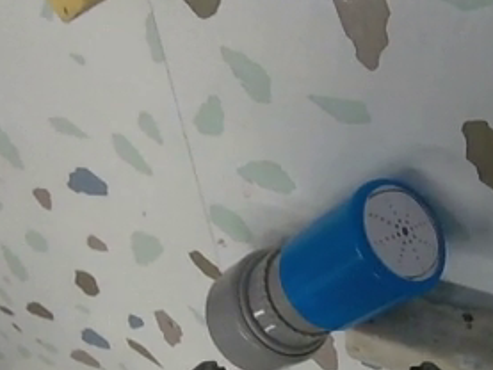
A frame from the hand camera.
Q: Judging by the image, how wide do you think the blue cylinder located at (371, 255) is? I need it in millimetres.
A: 25 millimetres
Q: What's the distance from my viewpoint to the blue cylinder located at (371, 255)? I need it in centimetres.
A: 14.7 centimetres
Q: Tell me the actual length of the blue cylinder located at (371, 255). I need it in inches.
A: 1.5 inches
